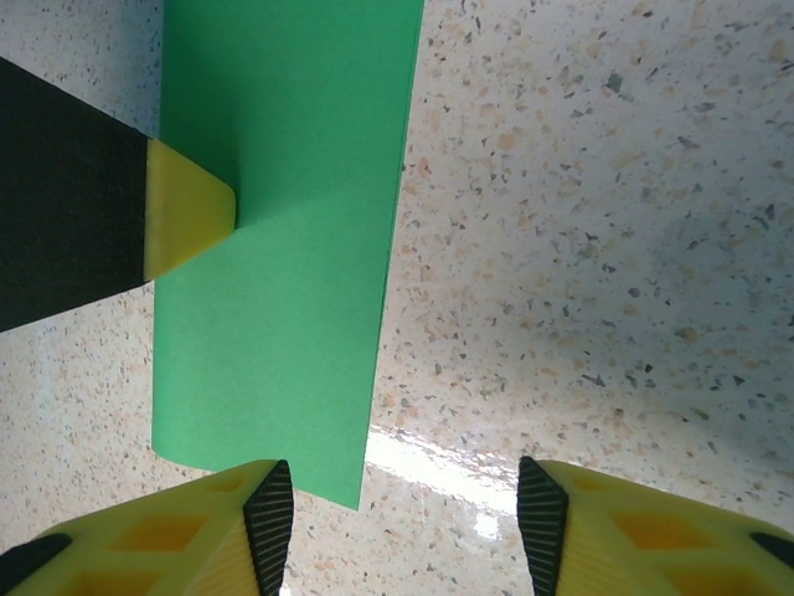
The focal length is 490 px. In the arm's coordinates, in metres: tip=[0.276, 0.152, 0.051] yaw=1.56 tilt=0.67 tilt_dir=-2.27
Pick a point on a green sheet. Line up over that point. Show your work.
Green sheet: at (288, 92)
Where the gripper would land: (491, 423)
Error right in the picture ≈ -0.068 m
Error up in the picture ≈ 0.100 m
Picture right, in the arm's axes = (cos(yaw), sin(yaw)) = (cos(1.56), sin(1.56)) = (0.011, 1.000)
Picture up, in the arm's axes = (-sin(yaw), cos(yaw)) = (-1.000, 0.011)
Move = error right × picture right + error up × picture up = -0.068 × (0.011, 1.000) + 0.100 × (-1.000, 0.011) = (-0.101, -0.067) m
Target = tip + move = (0.276, 0.152) + (-0.101, -0.067) = (0.175, 0.085) m
Distance to move = √((-0.101)² + (-0.067)²) = 0.121 m
Lined up before the move (within 0.02 m)? 0.121 ≥ 0.02, so no
